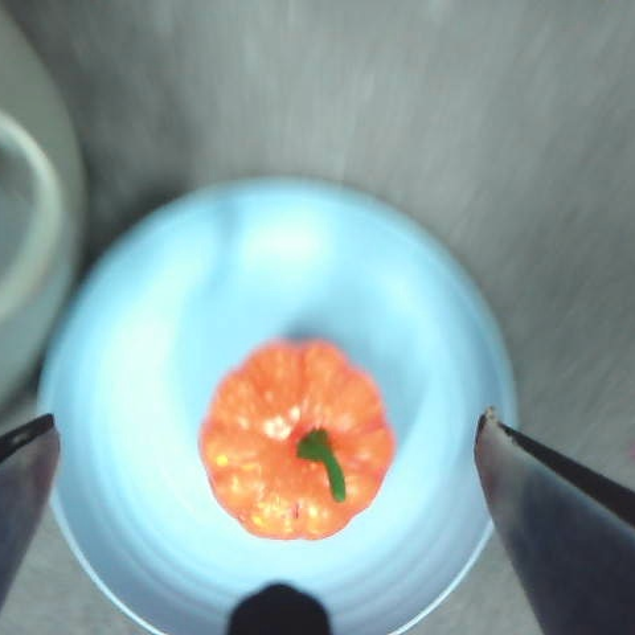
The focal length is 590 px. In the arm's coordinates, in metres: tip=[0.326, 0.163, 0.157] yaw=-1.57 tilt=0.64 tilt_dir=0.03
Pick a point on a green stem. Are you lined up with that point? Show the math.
Green stem: pixel (314, 449)
Where the gripper would land if it went straight down: (272, 449)
Offset right in the image ≈ 0.015 m
Offset up in the image ≈ 0.001 m
Image right, in the arm's axes = (cos(yaw), sin(yaw)) = (cos(-1.57), sin(-1.57)) = (0.001, -1.000)
Image up, in the arm's axes = (-sin(yaw), cos(yaw)) = (1.000, 0.001)
Move = offset right × image right + offset up × image up = 0.015 × (0.001, -1.000) + 0.001 × (1.000, 0.001) = (0.001, -0.015) m
New position = tip + move = (0.326, 0.163) + (0.001, -0.015) = (0.327, 0.148) m
Length of the move = √(0.001² + (-0.015)²) = 0.015 m
Lined up (within 0.02 m)? 0.015 < 0.02, so yes
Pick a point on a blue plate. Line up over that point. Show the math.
Blue plate: pixel (240, 265)
Where the gripper would land if it went straight down: (272, 449)
Offset right in the image ≈ -0.017 m
Offset up in the image ≈ 0.090 m
Image right, in the arm's axes = (cos(yaw), sin(yaw)) = (cos(-1.57), sin(-1.57)) = (0.001, -1.000)
Image up, in the arm's axes = (-sin(yaw), cos(yaw)) = (1.000, 0.001)
Move = offset right × image right + offset up × image up = -0.017 × (0.001, -1.000) + 0.090 × (1.000, 0.001) = (0.090, 0.017) m
New position = tip + move = (0.326, 0.163) + (0.090, 0.017) = (0.416, 0.180) m
Length of the move = √(0.090² + 0.017²) = 0.092 m
Lined up to begin with (within 0.02 m)? 0.092 ≥ 0.02, so no
